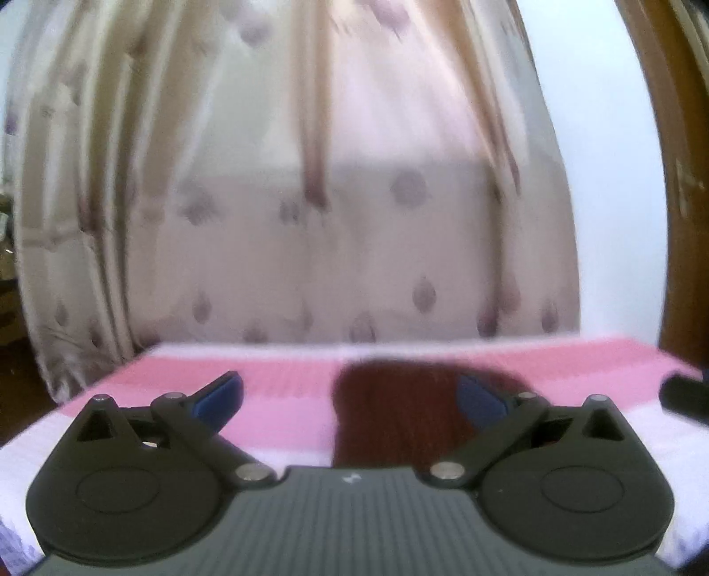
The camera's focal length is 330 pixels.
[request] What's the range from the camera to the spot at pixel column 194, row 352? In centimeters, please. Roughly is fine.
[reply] 65 centimeters, roughly.
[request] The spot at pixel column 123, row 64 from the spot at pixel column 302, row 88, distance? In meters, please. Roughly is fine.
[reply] They're about 0.60 meters apart.
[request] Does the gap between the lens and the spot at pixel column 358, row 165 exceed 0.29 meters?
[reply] Yes
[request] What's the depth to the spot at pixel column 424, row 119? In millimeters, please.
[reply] Roughly 662 millimeters.
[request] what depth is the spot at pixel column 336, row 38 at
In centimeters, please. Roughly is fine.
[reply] Maybe 62 centimeters.
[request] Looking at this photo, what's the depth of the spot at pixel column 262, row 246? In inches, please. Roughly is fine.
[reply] Depth: 28 inches.
